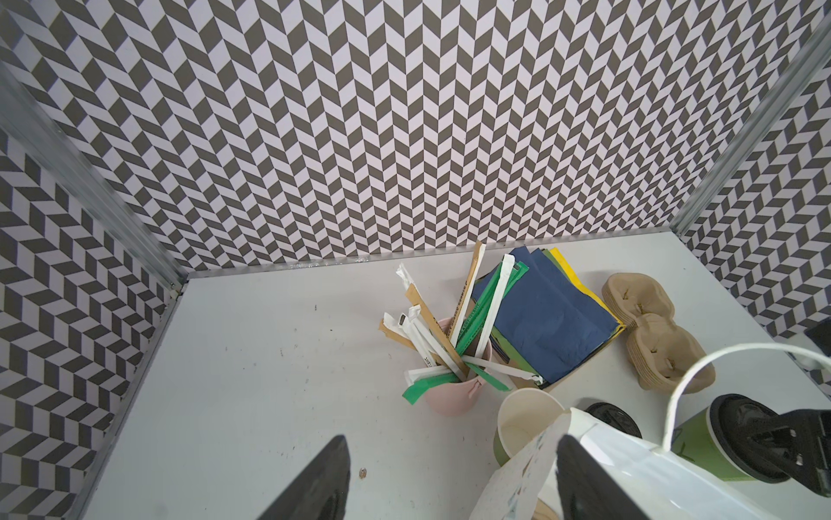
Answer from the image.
Operator: Can you see if the pink cup seen at (451, 398) is left of the fingertips?
Robot: no
Operator: What's the spacing between the jaw tips and the black lid seen at (607, 410) in inches? Number only.
Robot: 17.2
Operator: What is the forward (approach-axis) distance from the jaw tips to the pink cup seen at (451, 398) in inches? Number only.
Robot: 8.6
